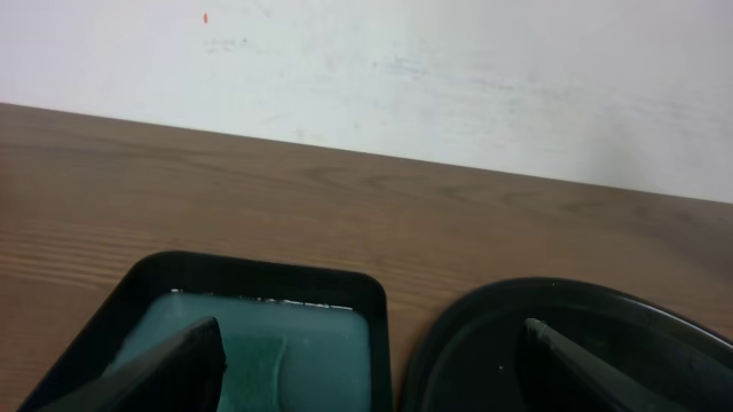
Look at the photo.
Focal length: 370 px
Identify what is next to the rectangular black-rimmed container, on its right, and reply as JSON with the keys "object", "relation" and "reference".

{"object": "black container with a curved rim", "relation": "next to", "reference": "rectangular black-rimmed container"}

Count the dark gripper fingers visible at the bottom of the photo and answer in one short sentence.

There are two gripper fingers visible.

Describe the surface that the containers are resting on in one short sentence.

They are resting on a brown surface with a wood grain.

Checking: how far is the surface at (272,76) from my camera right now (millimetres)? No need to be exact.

570 mm

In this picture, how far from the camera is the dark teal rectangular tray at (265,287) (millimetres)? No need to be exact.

303 mm

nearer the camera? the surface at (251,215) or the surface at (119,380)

The surface at (119,380)

